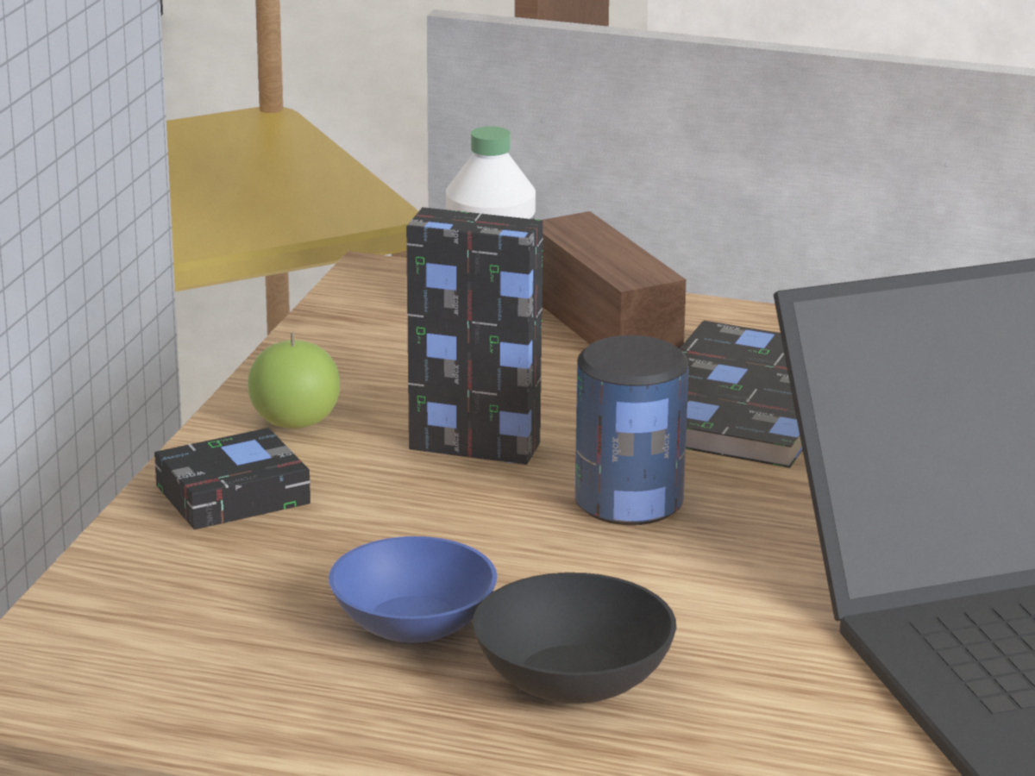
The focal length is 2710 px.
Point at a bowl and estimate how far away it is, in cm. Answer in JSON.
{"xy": [574, 635], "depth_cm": 166.5}
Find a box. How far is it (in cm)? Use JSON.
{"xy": [474, 334], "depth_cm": 185.9}
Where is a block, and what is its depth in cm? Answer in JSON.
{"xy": [608, 283], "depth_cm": 202.8}
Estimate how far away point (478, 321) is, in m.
1.854
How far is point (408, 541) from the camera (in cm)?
172.3
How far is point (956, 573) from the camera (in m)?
1.705
